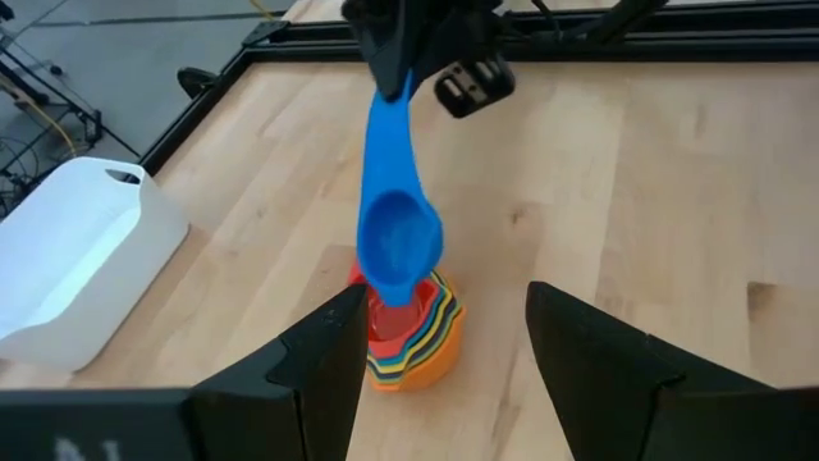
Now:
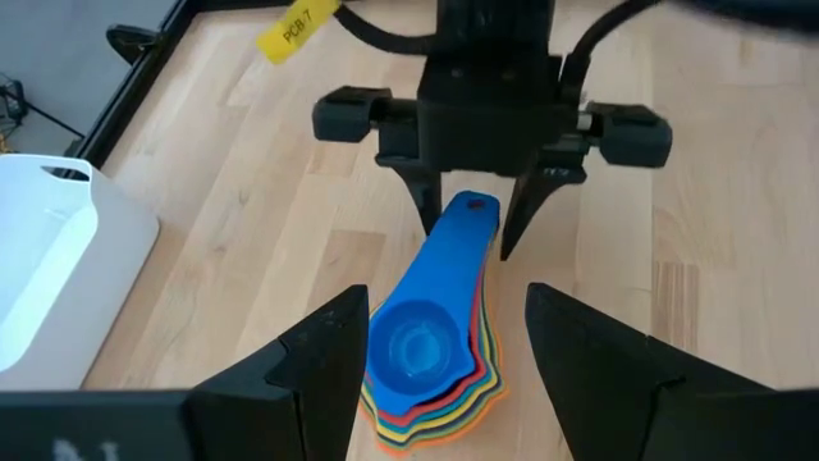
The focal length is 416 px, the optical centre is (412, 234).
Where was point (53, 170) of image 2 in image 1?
[114, 174]
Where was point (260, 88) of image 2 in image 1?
[291, 125]
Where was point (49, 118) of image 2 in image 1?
[118, 140]
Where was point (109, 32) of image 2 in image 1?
[179, 73]
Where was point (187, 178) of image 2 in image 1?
[219, 192]
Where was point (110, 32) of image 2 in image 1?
[180, 73]
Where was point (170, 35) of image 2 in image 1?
[227, 78]
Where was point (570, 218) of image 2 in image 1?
[531, 251]
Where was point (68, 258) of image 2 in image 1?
[110, 248]
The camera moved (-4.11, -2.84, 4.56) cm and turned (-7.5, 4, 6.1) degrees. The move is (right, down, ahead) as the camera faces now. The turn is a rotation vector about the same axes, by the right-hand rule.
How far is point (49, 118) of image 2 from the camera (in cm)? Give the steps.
Same point in image 1: (118, 140)
Lens distortion: small
Without the rotation = (118, 140) rotated by (7.5, -4, -6.1) degrees = (48, 111)
Disparity in y = 111 - 118 = -7 px, too small to triangulate
Depth by eye ≈ 203.7 cm
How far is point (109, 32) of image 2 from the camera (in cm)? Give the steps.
Same point in image 1: (179, 73)
Lens distortion: small
Without the rotation = (179, 73) rotated by (7.5, -4, -6.1) degrees = (103, 28)
Disparity in x = 103 - 109 = -6 px, too small to triangulate
Depth by eye ≈ 49.7 cm
